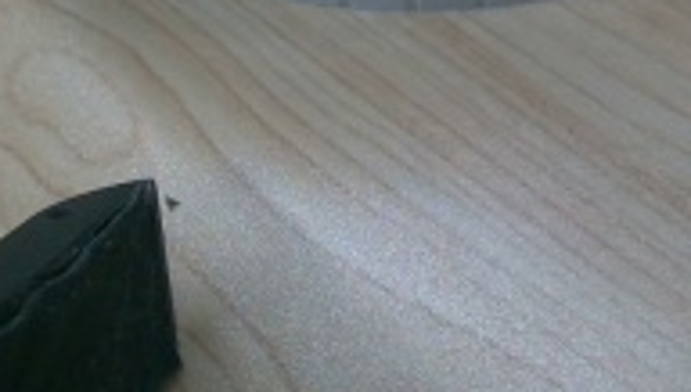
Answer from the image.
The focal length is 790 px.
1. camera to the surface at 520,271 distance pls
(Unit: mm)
98mm
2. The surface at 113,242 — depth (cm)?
7.7cm
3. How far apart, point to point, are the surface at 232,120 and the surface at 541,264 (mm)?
48mm
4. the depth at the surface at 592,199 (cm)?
10.1cm
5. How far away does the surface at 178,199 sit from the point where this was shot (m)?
0.111m
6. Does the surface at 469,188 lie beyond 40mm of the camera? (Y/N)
Y
